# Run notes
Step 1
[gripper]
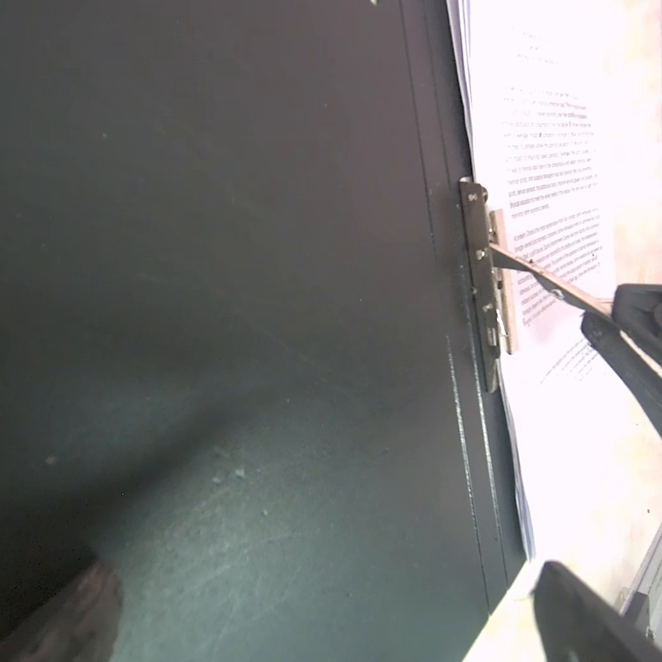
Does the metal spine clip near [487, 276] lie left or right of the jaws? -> The lateral correction needed for the metal spine clip near [487, 276] is to the right.
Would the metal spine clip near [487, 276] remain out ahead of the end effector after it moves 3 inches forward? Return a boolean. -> true
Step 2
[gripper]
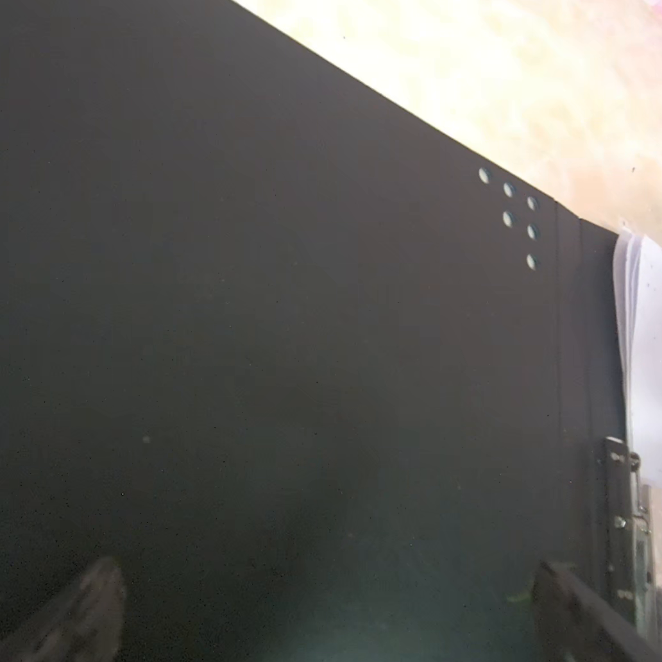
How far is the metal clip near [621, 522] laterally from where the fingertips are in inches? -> With respect to the gripper tips, the lateral displacement of the metal clip near [621, 522] is 4.8 inches right.
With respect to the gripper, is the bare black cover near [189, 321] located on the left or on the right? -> The bare black cover near [189, 321] is positioned to the gripper's left.
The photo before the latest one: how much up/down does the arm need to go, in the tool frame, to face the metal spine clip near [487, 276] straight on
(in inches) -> In the end effector frame, the vertical misalignment between the approach axis and the metal spine clip near [487, 276] is 0.8 inches up.
